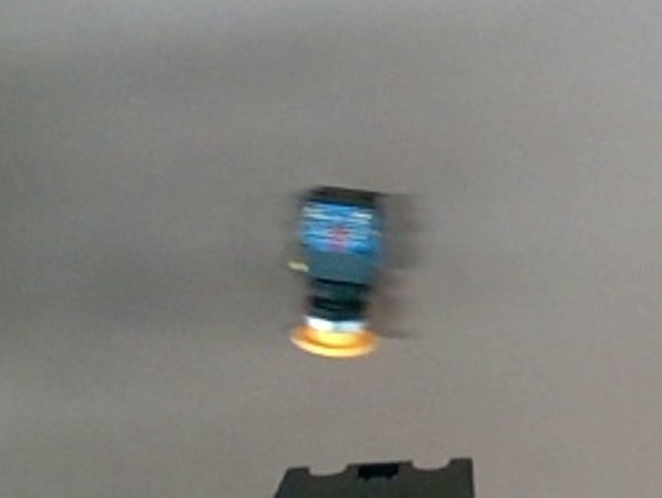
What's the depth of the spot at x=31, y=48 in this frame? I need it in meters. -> approximately 0.497 meters
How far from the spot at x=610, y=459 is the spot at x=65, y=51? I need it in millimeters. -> approximately 343 millimeters
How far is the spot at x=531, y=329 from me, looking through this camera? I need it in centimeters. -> approximately 47.8 centimeters
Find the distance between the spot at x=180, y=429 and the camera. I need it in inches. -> approximately 21.7 inches
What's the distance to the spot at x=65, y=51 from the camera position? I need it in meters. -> approximately 0.493 meters
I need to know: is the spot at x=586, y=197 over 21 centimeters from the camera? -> yep
